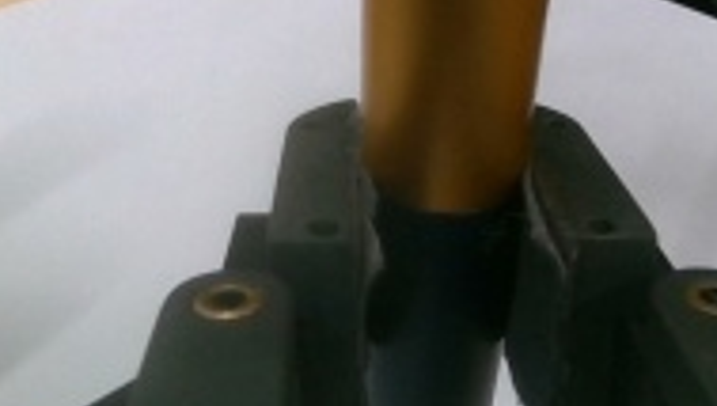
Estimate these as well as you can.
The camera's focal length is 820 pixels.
How far away from the viewer does the spot at (715,305) sit, in cm? Tell me briefly.
6.9 cm.
How far away from the viewer does the spot at (282,313) sit, in cm? Tell me briefly.
6.8 cm.
How far away from the viewer does the spot at (646,191) sit, in cm? Tell me briefly.
39.5 cm.
How far away from the viewer does the spot at (350,350) sit, in cm? Tell me briefly.
7.6 cm.
